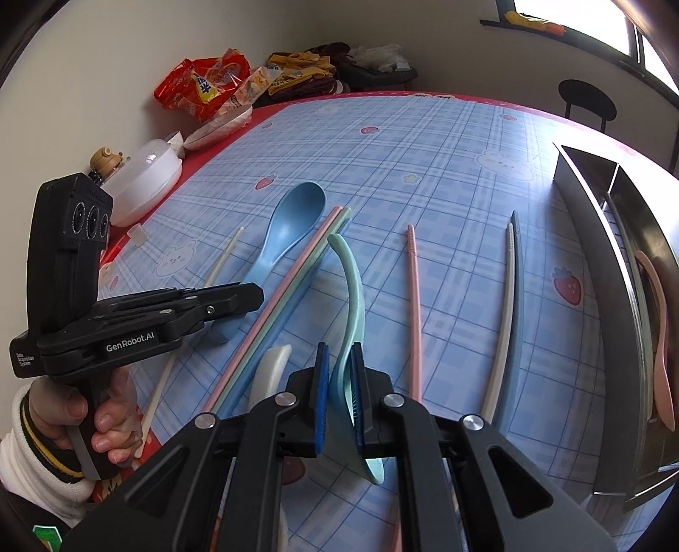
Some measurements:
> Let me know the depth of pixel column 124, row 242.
It's roughly 354 millimetres from the lens.
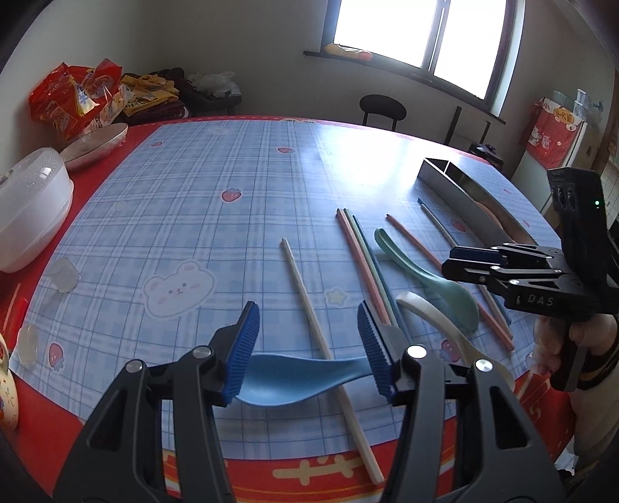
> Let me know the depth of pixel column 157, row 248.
It's roughly 204 millimetres from the lens.
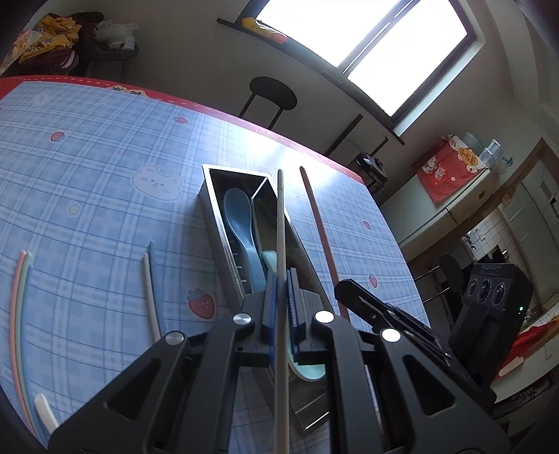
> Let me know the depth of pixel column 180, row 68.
It's roughly 782 millimetres from the lens.
